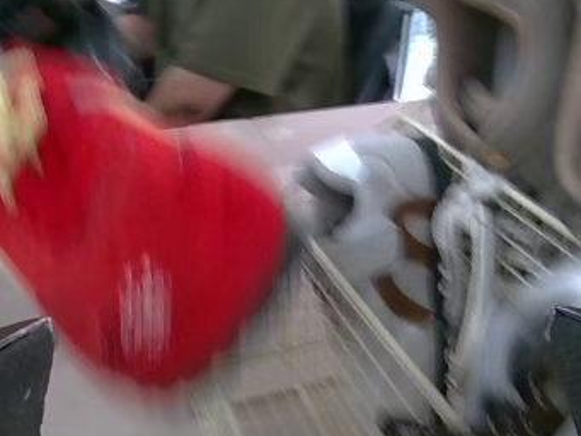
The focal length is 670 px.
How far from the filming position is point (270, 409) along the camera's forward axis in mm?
414

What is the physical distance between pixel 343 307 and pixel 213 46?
2.850 ft

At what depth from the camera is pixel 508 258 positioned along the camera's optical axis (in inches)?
11.40

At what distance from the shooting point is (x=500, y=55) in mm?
322

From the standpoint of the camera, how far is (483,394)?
0.214m

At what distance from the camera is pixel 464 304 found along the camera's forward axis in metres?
0.288

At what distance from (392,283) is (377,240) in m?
0.021

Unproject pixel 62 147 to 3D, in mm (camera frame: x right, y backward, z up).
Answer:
(-67, -194, 21)

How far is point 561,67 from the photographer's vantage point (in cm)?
27.8

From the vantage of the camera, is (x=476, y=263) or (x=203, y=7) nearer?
(x=476, y=263)

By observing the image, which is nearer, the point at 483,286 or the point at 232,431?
the point at 483,286

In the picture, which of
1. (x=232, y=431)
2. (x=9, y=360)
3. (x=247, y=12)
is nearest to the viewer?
(x=9, y=360)

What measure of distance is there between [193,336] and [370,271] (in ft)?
0.505

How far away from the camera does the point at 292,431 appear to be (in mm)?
399

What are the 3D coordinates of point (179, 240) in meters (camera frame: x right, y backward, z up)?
(-0.029, -0.172, -0.006)

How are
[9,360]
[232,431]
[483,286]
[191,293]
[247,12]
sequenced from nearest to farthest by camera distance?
1. [9,360]
2. [191,293]
3. [483,286]
4. [232,431]
5. [247,12]

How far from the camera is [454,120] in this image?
32.4 centimetres

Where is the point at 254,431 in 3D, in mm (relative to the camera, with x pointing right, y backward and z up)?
(-22, -400, -131)

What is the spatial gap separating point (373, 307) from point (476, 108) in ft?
0.341

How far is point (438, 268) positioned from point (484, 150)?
0.056 meters

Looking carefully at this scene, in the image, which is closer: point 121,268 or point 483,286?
point 121,268

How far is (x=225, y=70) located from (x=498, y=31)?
32.86 inches

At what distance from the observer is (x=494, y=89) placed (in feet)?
1.048
